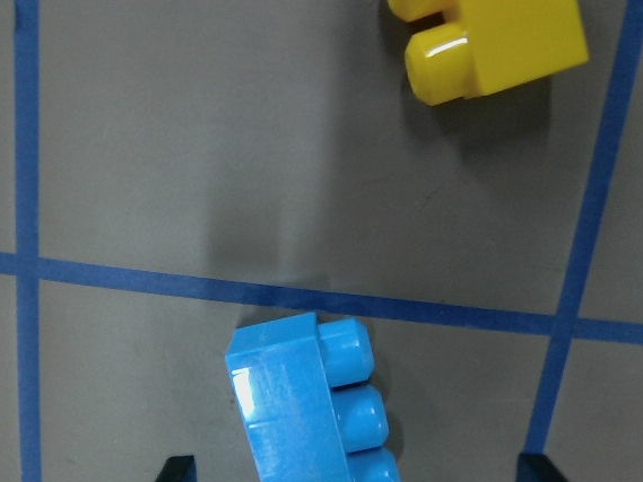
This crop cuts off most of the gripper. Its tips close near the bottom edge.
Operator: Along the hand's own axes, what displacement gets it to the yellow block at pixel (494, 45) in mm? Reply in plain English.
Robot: To get to the yellow block at pixel (494, 45): 47 mm right, 132 mm up and 32 mm forward.
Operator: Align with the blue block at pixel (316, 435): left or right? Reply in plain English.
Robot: The blue block at pixel (316, 435)? left.
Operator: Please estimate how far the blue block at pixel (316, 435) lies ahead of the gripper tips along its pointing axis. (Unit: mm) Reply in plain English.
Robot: Approximately 47 mm.
